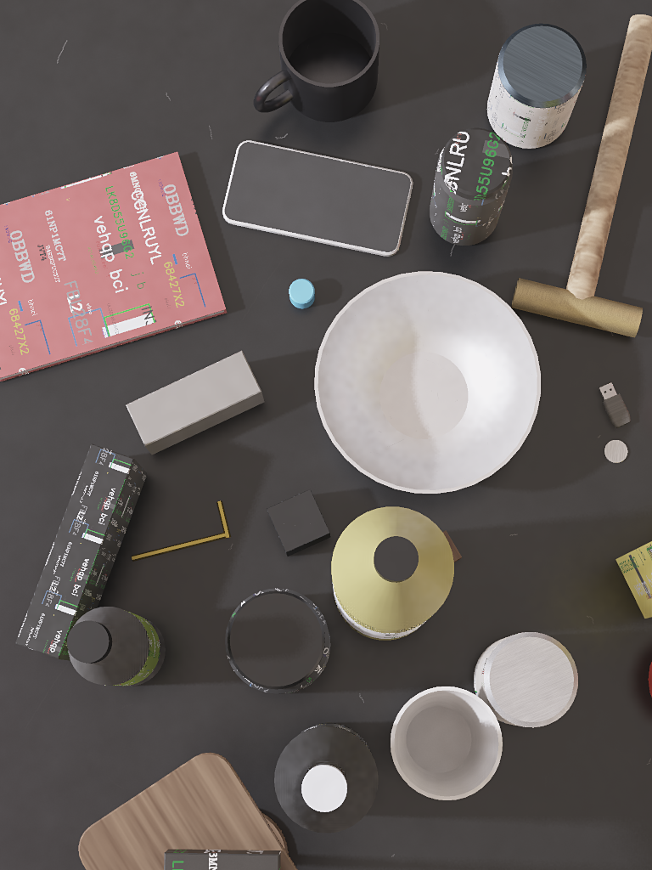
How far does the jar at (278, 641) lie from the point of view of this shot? 1.25 meters
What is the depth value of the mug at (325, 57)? 1.46 meters
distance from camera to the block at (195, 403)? 1.36 meters
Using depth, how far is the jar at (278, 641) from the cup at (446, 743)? 0.20 meters
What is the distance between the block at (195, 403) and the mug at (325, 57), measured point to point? 0.35 meters
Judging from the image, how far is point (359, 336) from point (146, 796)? 0.48 meters
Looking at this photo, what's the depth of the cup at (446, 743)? 1.36 meters
